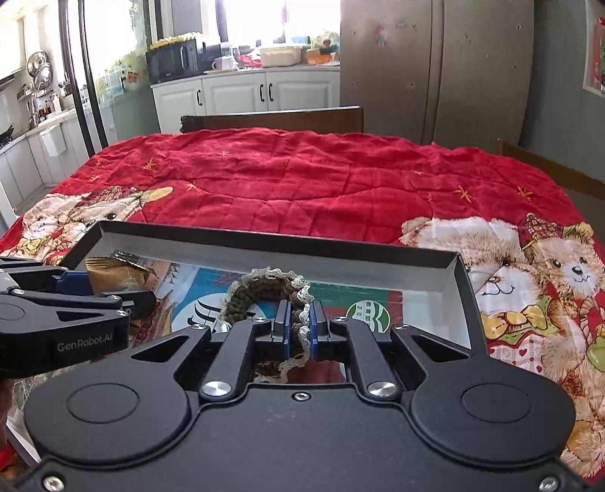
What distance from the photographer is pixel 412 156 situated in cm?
38.8

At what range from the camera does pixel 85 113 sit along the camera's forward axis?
126.8 centimetres

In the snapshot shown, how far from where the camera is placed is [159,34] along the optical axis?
1583 mm

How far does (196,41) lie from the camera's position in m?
1.38

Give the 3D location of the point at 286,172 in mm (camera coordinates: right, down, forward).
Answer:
(-18, -84, 353)

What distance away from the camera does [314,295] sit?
0.631 ft

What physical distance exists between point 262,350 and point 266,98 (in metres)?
1.71

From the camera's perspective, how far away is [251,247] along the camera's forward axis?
20.6 cm

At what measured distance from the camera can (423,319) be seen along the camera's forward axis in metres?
0.17

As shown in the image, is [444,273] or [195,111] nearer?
[444,273]

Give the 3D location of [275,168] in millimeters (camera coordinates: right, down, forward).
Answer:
(-32, -89, 356)

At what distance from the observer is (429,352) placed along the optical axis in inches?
2.93

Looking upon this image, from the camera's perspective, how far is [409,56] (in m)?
0.94

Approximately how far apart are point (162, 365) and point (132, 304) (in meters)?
0.11

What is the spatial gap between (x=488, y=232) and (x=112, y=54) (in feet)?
7.33

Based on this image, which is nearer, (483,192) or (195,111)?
(483,192)

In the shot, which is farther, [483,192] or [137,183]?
[137,183]

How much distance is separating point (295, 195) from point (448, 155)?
0.26 meters

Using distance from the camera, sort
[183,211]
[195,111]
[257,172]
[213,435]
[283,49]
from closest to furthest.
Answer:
[213,435] → [183,211] → [257,172] → [283,49] → [195,111]

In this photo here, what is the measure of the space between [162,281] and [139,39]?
7.447 ft

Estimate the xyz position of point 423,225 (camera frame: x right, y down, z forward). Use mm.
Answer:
(122, -12, 262)

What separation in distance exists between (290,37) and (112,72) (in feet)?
4.19

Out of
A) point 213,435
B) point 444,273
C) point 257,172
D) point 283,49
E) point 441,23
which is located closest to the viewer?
point 213,435
